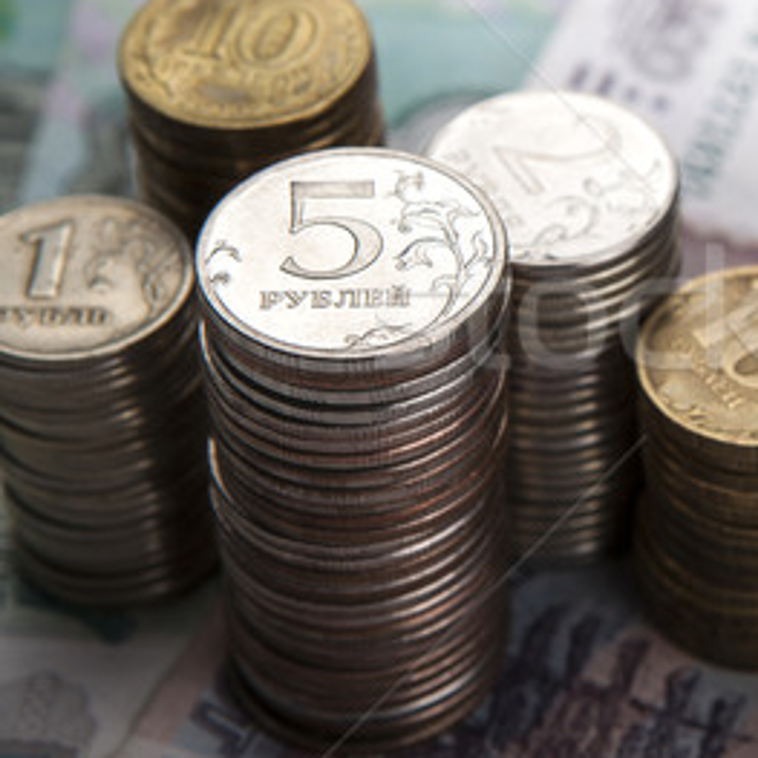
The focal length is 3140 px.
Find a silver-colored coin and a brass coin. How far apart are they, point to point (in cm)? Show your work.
Silver-colored coin: pixel (350, 257), depth ≈ 24.6 cm
Brass coin: pixel (243, 47), depth ≈ 27.8 cm
Difference across the image ≈ 2.4 cm
Depth difference = 27.8 − 24.6 = 3.2 cm
Distance = √(difference across the image² + depth difference²) = √(2.4² + 3.2²) = 4.0 cm
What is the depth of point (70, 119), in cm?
32.8
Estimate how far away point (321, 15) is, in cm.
28.2
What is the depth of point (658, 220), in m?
0.270
